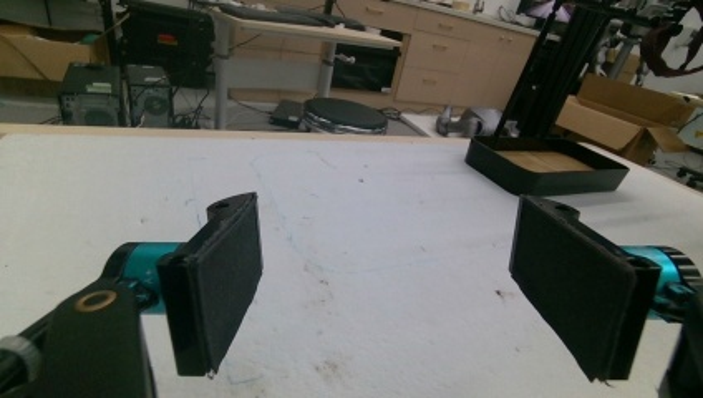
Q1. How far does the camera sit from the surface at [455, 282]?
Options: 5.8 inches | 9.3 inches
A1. 9.3 inches

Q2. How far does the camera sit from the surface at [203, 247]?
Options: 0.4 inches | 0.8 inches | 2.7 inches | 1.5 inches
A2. 2.7 inches

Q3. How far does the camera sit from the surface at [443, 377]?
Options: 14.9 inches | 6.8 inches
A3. 6.8 inches

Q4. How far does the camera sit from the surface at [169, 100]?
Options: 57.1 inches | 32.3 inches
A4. 57.1 inches

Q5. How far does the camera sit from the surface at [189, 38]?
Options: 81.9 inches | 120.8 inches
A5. 81.9 inches

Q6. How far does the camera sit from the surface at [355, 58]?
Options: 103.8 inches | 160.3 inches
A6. 103.8 inches

